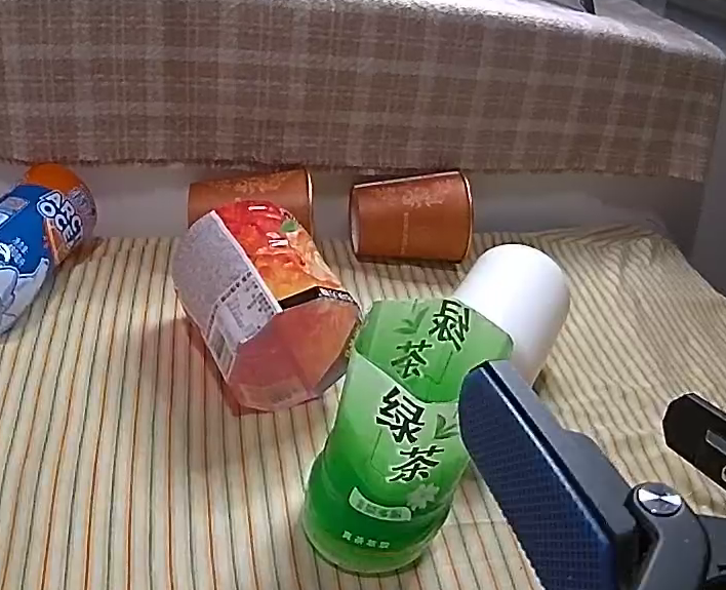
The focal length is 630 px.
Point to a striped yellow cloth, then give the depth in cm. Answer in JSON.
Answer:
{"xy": [34, 537], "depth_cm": 24.2}

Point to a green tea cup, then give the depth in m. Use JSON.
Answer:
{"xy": [395, 437], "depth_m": 0.216}

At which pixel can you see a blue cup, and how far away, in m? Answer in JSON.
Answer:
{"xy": [5, 251], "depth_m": 0.314}

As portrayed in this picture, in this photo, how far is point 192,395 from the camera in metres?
0.338

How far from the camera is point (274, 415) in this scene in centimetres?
34.0

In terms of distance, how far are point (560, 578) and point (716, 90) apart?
0.604 meters

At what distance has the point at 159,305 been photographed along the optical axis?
0.390m

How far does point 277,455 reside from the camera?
31.8 centimetres

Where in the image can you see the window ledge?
(192, 69)

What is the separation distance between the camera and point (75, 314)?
0.365 m

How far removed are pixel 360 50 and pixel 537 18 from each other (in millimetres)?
150

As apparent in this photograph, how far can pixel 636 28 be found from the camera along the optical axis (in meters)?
0.494

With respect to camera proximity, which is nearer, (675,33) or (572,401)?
(572,401)

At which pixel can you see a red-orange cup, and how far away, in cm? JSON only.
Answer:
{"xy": [266, 301], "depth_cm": 29.9}

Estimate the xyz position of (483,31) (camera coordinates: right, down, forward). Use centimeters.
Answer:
(9.6, -18.5, 43.0)

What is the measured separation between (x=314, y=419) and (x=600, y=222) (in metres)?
0.380

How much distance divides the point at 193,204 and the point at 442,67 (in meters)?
0.205

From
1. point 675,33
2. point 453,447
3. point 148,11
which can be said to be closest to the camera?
point 453,447

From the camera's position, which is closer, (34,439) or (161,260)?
(34,439)

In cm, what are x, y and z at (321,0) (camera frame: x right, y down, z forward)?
(-2.1, -19.1, 38.3)

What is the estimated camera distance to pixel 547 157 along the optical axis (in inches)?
20.34

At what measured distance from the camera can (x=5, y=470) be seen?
26.5 centimetres
